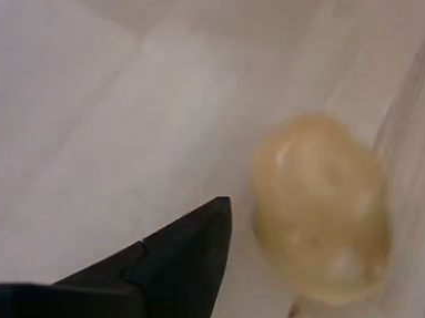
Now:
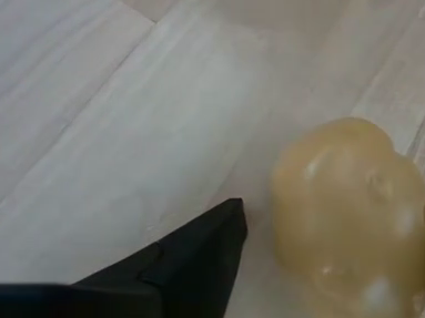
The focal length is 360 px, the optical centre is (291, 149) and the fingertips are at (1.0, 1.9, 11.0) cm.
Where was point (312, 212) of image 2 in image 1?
[283, 197]
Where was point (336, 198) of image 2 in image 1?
[302, 181]
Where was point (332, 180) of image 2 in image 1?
[298, 165]
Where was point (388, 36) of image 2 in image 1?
[353, 41]
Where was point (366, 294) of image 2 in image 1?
[333, 262]
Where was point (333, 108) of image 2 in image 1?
[304, 106]
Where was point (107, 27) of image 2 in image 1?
[100, 44]
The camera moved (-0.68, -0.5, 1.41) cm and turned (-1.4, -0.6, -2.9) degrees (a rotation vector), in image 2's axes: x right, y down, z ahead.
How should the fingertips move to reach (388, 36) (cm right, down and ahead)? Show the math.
In image 1: (353, 41)
Lens distortion: small
Without the rotation = (353, 41) rotated by (1.4, 0.6, 2.9) degrees = (363, 35)
Parallax in x = 363 - 388 = -25 px
Pixels from centre = 363 - 291 = 72 px
Depth = (focal length * move right - pixels from centre * move ahead) / parallax = (360 * (-0.68) - 72 * 1.41) / (-25) = (-244.8 - 101.52) / (-25) = -346.32 / (-25) = 13.9 cm
Right of the camera = (x - centre x) * depth / focal length = (388 - 291) * 13.9 / 360 = 3.7 cm
Down from the camera = (y - centre y) * depth / focal length = (36 - 149) * 13.9 / 360 = -4.4 cm
Offset = (right, down, depth) - fingertips = (3.7, -4.4, 13.9) - (1.0, 1.9, 11.0) = (2.7, -6.3, 2.9) cm
Between the fingers? no
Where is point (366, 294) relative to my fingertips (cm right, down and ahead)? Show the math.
In image 1: (333, 262)
Lens distortion: small
Without the rotation = (333, 262) rotated by (1.4, 0.6, 2.9) degrees = (331, 255)
Parallax in y = 255 - 294 = -39 px
Pixels from centre = 255 - 149 = 106 px
Depth = (focal length * move down - pixels from centre * move ahead) / parallax = (360 * (-0.5) - 106 * 1.41) / (-39) = (-180 - 149.46) / (-39) = -329.46 / (-39) = 8.4 cm
Right of the camera = (x - centre x) * depth / focal length = (366 - 291) * 8.4 / 360 = 1.8 cm
Down from the camera = (y - centre y) * depth / focal length = (294 - 149) * 8.4 / 360 = 3.4 cm
Offset = (right, down, depth) - fingertips = (1.8, 3.4, 8.4) - (1.0, 1.9, 11.0) = (0.8, 1.5, -2.6) cm
Between the fingers? maybe
